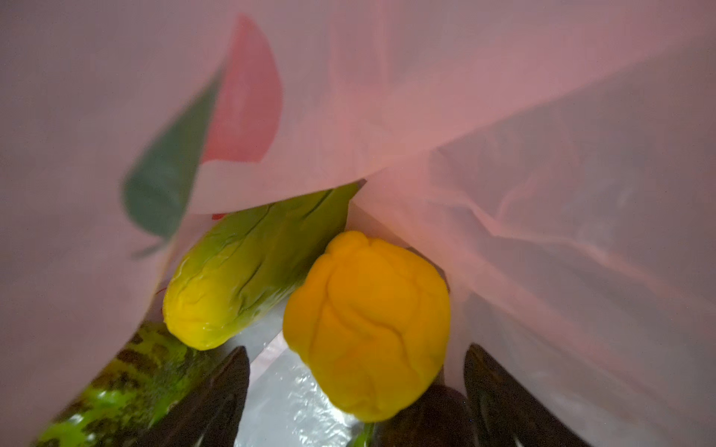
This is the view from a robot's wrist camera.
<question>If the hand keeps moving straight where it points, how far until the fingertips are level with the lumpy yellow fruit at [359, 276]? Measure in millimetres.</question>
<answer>21 mm</answer>
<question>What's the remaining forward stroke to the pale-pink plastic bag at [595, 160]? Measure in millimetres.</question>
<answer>71 mm</answer>
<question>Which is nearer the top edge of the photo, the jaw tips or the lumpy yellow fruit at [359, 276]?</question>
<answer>the lumpy yellow fruit at [359, 276]</answer>
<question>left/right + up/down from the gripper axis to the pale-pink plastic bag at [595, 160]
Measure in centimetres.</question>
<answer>13.3 cm right / 5.2 cm up</answer>
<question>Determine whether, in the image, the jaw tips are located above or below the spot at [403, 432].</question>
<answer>above</answer>
